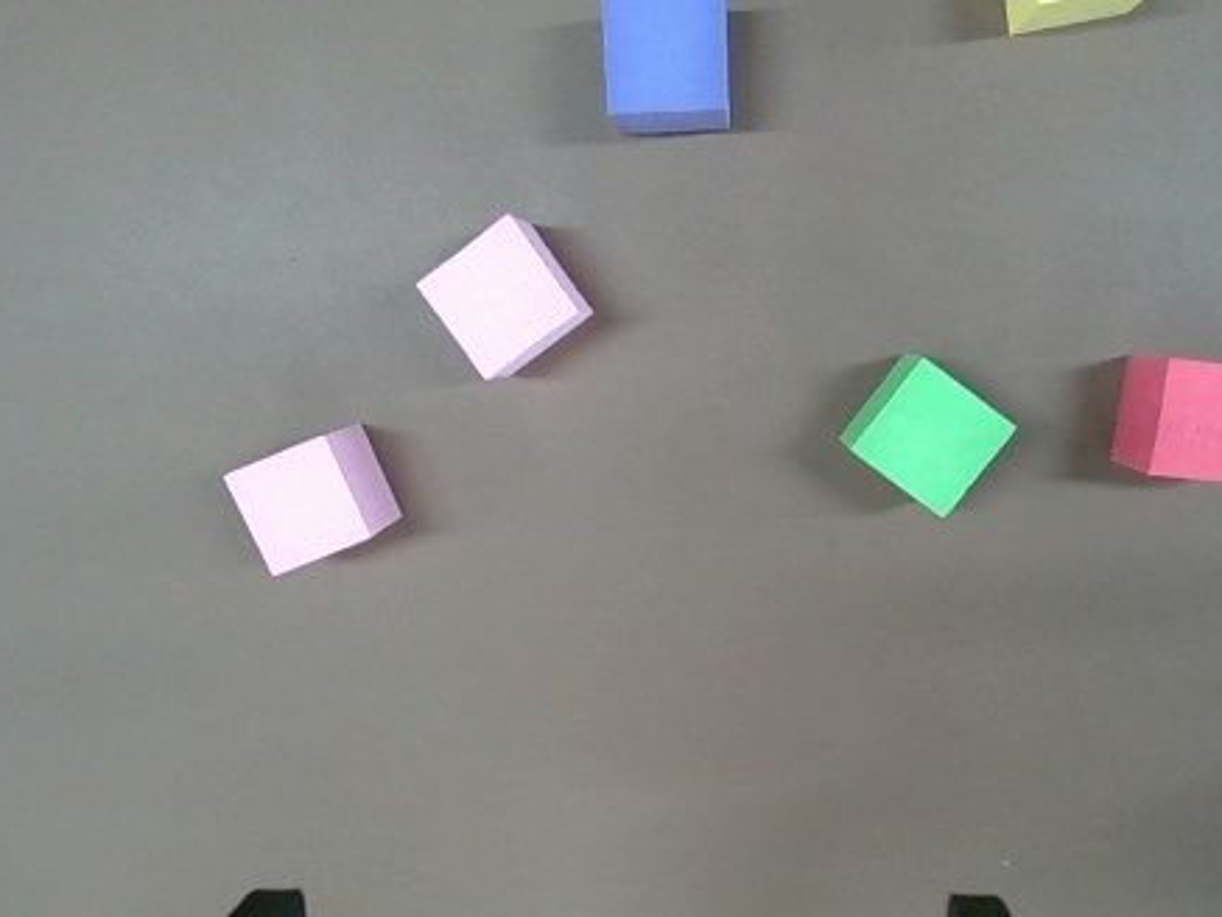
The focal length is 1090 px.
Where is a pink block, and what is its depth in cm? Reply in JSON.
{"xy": [501, 297], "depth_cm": 54.9}
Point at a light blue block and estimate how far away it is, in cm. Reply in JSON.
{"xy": [669, 20], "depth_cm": 51.9}
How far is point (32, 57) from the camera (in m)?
0.591
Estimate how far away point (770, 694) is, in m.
0.654
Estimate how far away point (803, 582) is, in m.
0.638
